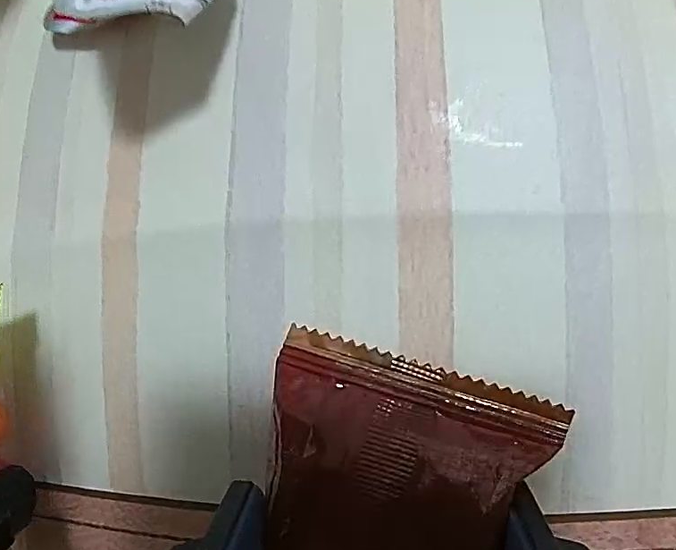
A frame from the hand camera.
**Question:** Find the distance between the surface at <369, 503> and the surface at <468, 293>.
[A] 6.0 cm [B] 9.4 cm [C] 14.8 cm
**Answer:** [A]

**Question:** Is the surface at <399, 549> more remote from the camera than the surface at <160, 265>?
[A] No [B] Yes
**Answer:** [A]

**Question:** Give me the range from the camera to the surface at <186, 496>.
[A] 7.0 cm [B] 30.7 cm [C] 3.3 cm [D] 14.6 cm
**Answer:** [D]

